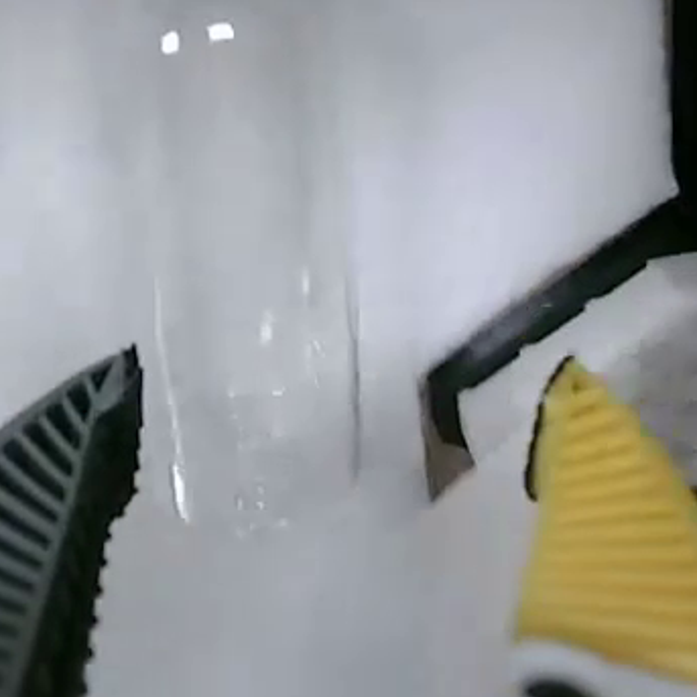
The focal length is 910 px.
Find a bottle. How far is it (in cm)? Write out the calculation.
Position in the image: (255, 332)
Edges: (145, 187), (337, 177)
Span in pixels = √((337 - 145)² + (187 - 177)²) = 192 px
Physical span ≈ 4.0 cm
Depth = focal length × physical span / span in pixels = 910 × 4.0 / 192 = 19.0 cm
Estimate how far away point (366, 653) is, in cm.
23.3
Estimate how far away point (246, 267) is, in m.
0.20
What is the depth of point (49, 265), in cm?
19.6
